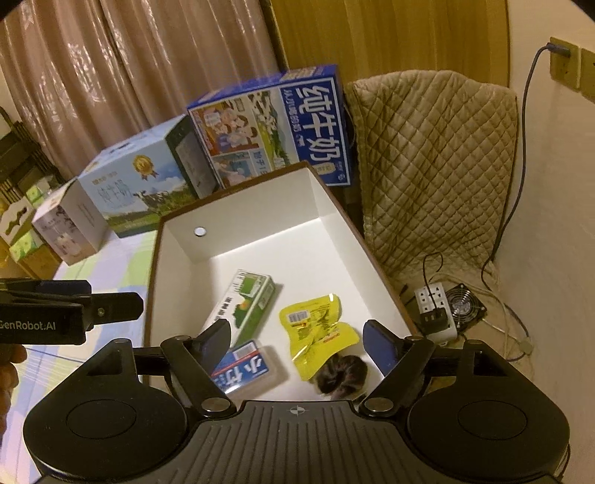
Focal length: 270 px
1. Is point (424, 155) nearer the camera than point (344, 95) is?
no
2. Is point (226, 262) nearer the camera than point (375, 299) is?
no
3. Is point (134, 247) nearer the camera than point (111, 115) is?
yes
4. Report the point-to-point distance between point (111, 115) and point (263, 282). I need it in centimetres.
about 152.4 centimeters
